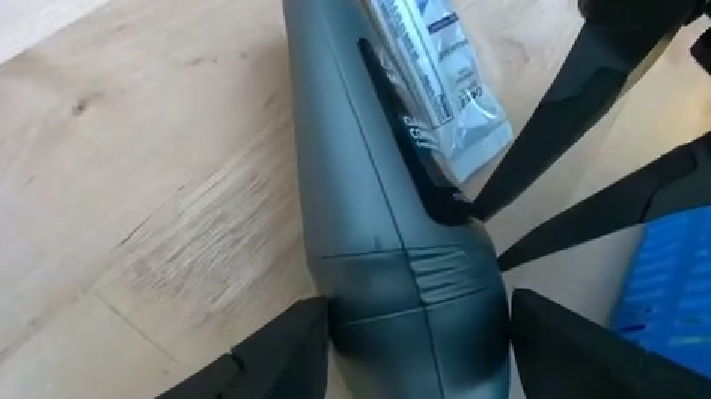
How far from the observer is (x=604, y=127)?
20.2 centimetres

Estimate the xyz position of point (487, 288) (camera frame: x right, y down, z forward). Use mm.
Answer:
(27, 18, 98)

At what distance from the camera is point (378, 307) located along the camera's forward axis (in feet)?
0.307

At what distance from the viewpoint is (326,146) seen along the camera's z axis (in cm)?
10.2

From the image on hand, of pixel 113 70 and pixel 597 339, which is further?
pixel 113 70

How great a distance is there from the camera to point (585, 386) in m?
0.072

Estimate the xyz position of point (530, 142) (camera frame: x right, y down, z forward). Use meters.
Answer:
(0.043, -0.014, 0.118)

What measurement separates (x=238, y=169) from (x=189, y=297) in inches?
1.36

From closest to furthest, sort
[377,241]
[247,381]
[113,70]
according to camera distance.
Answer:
[247,381], [377,241], [113,70]

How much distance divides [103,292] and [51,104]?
0.144 ft

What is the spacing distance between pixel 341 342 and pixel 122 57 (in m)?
0.086

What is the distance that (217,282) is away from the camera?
11.9 cm

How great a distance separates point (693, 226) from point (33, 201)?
0.195 meters

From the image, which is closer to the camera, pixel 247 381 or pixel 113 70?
pixel 247 381

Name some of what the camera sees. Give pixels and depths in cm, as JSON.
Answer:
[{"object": "small silver-and-blue sachet", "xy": [418, 21], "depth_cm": 15.5}]

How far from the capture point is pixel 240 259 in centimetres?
12.3

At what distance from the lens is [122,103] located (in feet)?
0.392

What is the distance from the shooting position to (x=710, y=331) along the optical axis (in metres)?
0.125
